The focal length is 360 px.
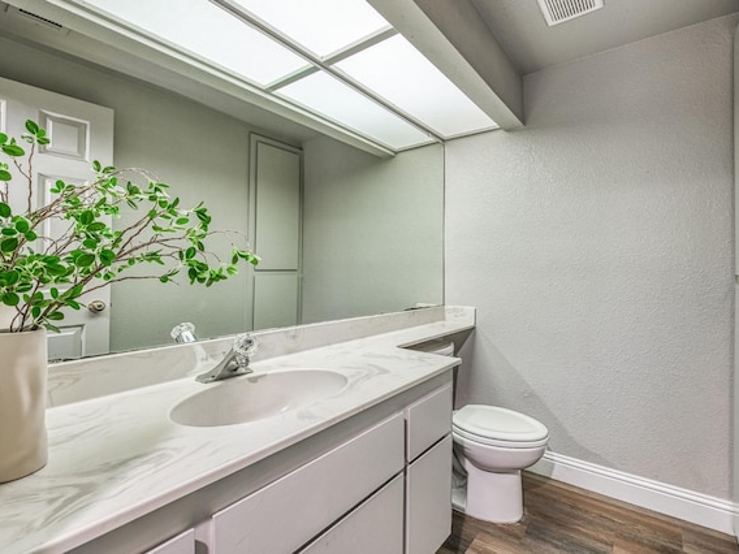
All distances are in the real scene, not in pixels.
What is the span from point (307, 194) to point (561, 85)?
1530 millimetres

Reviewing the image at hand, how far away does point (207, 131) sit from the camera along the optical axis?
1320 millimetres

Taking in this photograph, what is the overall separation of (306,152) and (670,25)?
179 cm

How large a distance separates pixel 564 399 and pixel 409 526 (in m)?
1.26

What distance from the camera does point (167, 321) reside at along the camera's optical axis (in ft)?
3.83

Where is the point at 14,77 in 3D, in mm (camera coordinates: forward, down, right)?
(905, -502, -892)

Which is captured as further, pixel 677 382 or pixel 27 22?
pixel 677 382

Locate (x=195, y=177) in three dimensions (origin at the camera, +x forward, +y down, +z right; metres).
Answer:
(1.28, -0.35, -0.62)

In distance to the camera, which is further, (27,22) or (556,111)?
(556,111)

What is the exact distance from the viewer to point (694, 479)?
5.52 ft

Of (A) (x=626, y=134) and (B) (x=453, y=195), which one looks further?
(B) (x=453, y=195)

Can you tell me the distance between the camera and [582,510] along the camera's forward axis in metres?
1.74

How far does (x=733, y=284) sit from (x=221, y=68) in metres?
2.31

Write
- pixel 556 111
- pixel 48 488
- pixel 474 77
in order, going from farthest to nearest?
pixel 556 111 → pixel 474 77 → pixel 48 488

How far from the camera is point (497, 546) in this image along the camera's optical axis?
151 cm

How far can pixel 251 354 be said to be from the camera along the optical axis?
1217mm

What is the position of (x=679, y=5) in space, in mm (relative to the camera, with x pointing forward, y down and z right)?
(1557, -1165, 1332)

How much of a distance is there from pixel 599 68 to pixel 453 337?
164 cm

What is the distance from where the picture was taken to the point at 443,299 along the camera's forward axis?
2.39 meters

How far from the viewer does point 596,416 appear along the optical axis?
190 centimetres

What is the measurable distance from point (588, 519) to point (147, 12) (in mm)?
2603

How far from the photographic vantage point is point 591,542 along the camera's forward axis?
1.53 meters

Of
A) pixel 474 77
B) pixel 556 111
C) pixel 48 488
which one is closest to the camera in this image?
pixel 48 488
